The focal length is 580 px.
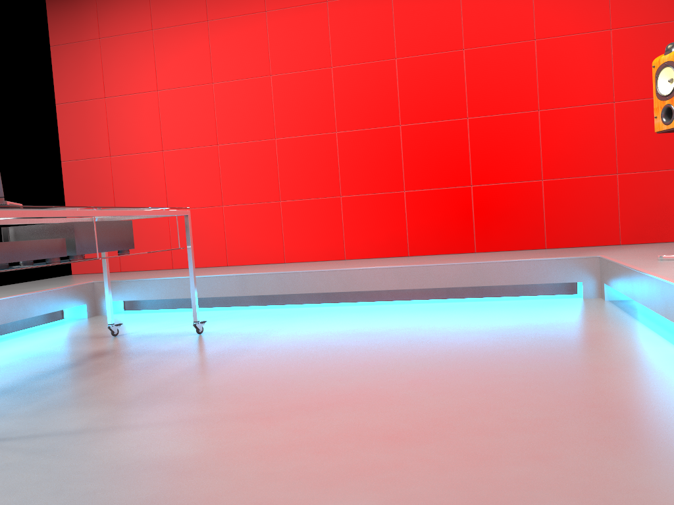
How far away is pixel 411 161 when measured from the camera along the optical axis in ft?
14.5

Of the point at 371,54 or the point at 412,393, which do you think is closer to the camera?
the point at 412,393

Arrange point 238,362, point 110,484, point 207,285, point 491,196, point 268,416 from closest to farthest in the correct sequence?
point 110,484
point 268,416
point 238,362
point 207,285
point 491,196

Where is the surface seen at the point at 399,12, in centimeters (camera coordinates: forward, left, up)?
(437, -47, 180)

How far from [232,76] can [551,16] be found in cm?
245

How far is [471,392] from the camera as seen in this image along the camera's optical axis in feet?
5.98

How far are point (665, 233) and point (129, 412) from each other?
373 cm

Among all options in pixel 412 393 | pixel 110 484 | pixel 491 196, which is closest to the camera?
pixel 110 484

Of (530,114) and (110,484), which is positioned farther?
(530,114)

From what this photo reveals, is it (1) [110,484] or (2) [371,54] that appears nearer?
(1) [110,484]

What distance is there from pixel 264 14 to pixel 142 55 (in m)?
1.11

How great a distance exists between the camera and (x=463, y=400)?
5.73 ft

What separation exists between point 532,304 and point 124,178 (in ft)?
11.5

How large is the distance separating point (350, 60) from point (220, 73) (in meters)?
1.07

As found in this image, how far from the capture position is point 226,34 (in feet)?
15.4

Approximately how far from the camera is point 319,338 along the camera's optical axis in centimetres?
282

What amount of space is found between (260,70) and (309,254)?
1519mm

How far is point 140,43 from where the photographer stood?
488 cm

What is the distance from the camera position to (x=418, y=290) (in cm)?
388

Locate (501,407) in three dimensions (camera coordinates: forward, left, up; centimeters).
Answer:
(166, -47, -44)

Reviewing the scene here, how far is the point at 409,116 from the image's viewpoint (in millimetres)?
4403

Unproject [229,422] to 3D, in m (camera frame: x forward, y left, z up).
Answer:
(1.70, 0.31, -0.50)

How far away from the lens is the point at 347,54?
448 cm
